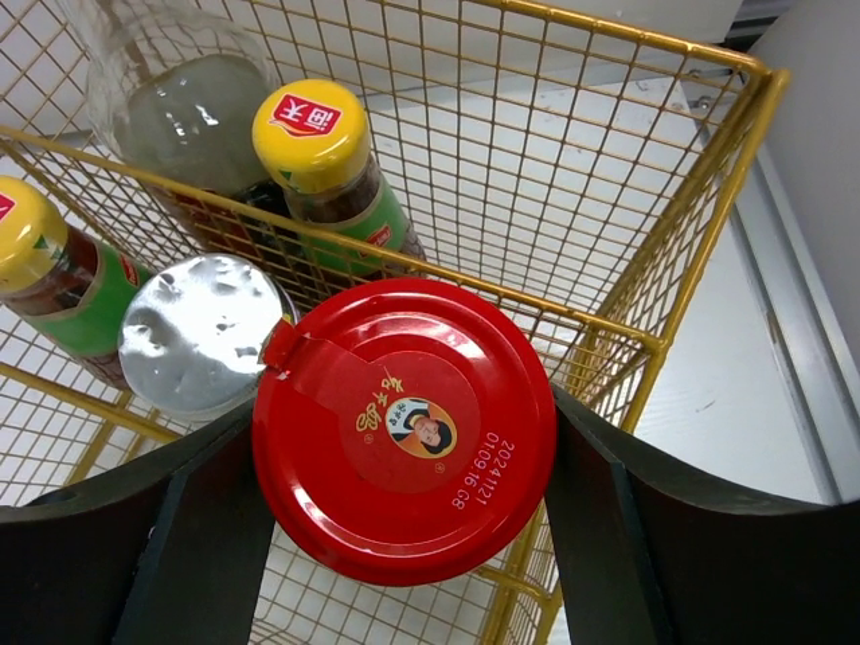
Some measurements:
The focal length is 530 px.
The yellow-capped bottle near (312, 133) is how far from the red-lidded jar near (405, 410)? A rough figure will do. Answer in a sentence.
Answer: My estimate is 8 centimetres.
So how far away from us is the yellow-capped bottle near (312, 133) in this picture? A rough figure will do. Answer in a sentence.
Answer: The yellow-capped bottle near (312, 133) sits about 15 centimetres away.
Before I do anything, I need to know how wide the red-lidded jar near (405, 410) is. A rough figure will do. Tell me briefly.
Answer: About 6 centimetres, judging by the image.
